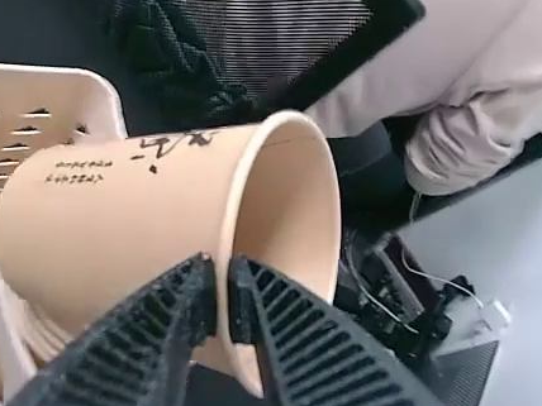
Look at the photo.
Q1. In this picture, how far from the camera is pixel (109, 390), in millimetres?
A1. 89 mm

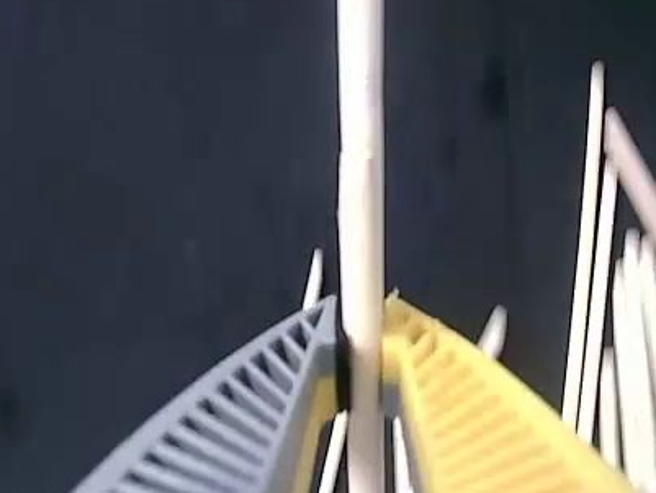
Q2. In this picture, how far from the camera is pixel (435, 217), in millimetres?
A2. 337 mm

